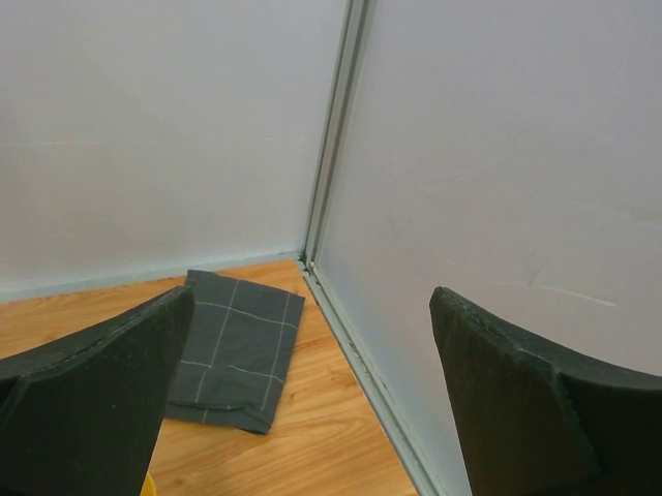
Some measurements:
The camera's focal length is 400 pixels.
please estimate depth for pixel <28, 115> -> About 19.4 in
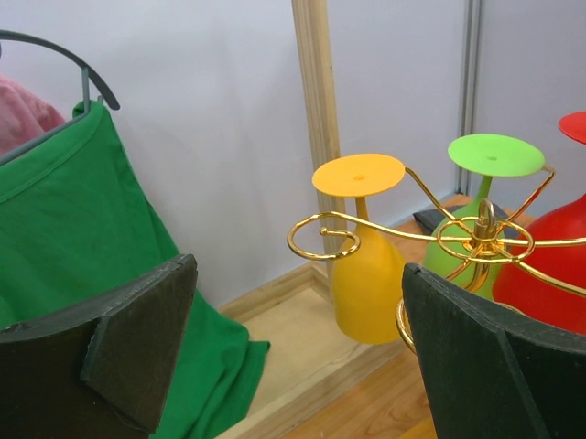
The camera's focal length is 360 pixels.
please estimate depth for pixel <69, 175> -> About 13.4 in
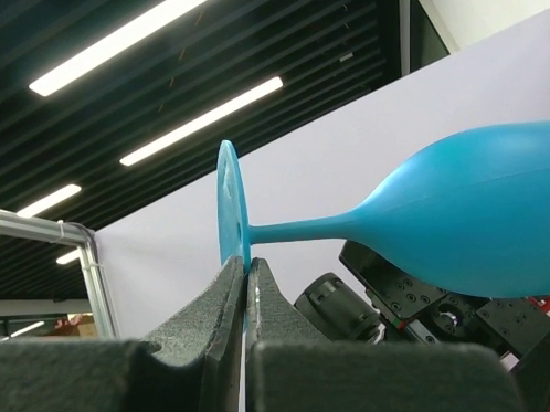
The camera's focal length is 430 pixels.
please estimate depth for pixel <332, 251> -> About 29.9 in
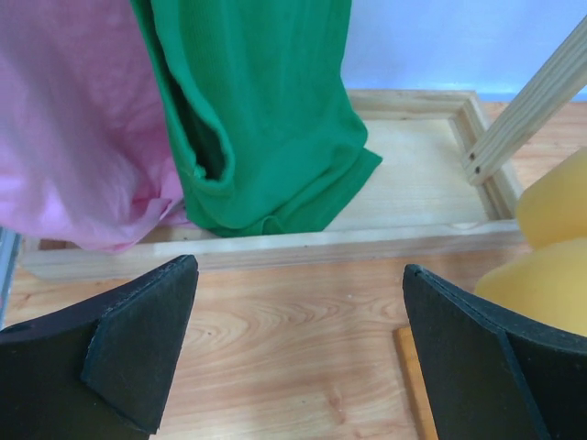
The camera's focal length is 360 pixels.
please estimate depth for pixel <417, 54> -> About 21.6 in
